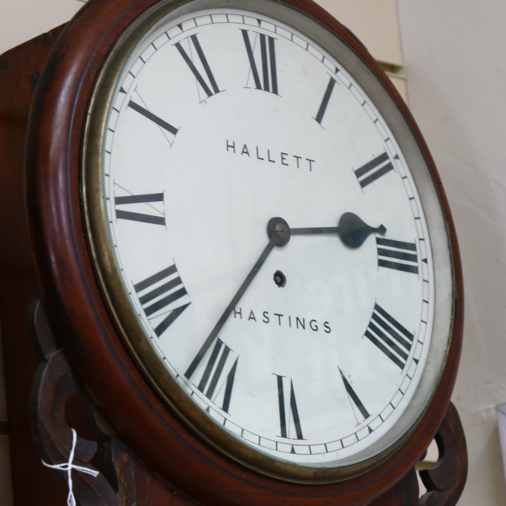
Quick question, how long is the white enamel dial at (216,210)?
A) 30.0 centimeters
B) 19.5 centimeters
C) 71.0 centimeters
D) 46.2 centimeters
A
